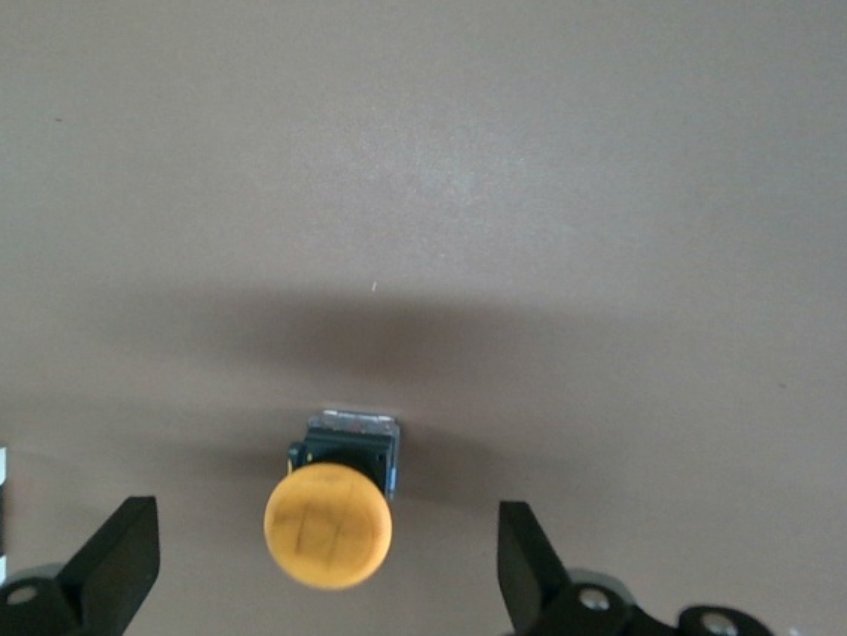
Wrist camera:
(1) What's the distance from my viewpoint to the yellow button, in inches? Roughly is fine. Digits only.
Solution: 7
